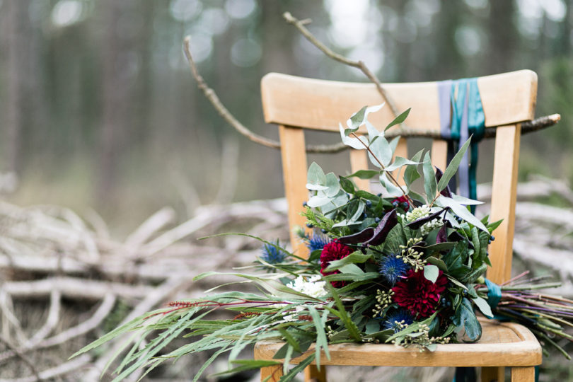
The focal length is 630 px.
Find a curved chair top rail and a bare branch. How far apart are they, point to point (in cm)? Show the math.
Curved chair top rail: pixel (405, 95), depth ≈ 99.2 cm
Bare branch: pixel (342, 59), depth ≈ 97.5 cm
Difference in the image plane ≈ 11.6 cm
Depth difference = 99.2 - 97.5 = 1.7 cm
Total distance = √(difference in the image plane² + depth difference²) = √(11.6² + 1.7²) = 11.7 cm
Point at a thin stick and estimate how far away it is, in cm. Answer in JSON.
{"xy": [339, 146], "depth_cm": 104.6}
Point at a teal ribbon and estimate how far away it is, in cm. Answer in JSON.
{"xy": [463, 126], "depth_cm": 94.0}
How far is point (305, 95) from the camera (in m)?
0.978
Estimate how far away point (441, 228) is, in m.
0.707
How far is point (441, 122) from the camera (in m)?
0.959
